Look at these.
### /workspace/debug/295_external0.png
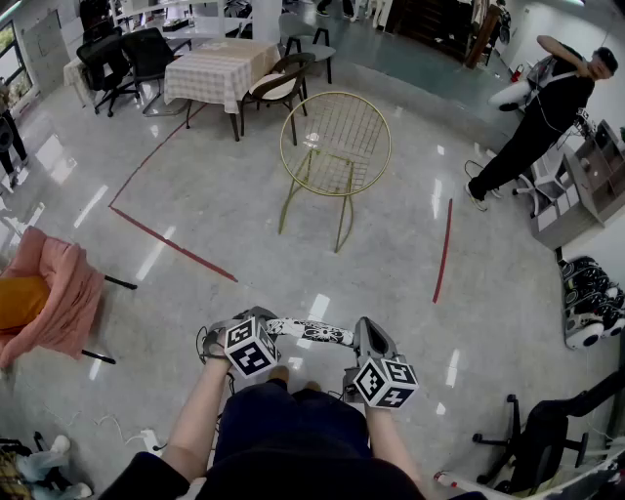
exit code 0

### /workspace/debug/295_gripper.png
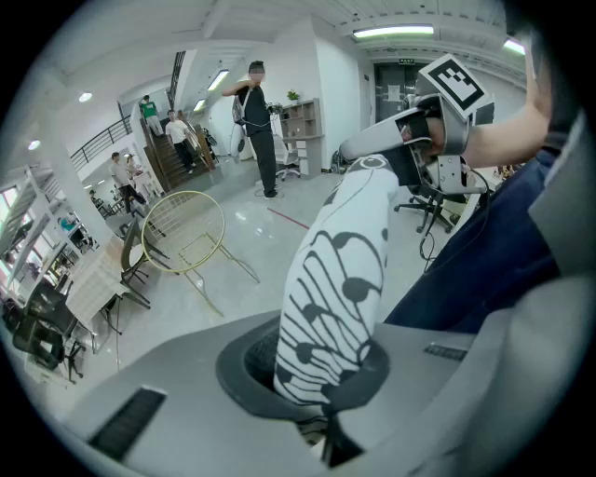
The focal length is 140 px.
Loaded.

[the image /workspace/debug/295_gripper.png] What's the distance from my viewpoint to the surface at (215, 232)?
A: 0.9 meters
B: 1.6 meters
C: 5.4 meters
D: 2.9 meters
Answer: B
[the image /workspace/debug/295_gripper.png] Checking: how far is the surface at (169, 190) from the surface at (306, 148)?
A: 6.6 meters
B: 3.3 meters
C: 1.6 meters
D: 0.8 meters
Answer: B
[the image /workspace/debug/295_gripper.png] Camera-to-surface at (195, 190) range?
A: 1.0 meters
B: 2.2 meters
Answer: B
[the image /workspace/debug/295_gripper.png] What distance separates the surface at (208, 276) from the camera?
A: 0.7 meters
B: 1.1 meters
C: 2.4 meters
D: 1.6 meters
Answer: B
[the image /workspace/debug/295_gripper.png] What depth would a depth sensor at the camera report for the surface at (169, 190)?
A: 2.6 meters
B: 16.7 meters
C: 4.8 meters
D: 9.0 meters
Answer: A
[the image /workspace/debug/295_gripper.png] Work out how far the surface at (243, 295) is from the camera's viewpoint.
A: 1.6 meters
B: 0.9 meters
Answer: B
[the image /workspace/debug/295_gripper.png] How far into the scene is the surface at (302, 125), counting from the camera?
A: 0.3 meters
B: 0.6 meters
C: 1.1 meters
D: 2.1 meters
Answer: D
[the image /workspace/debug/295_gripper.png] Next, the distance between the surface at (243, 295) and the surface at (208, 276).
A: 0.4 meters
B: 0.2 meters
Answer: A
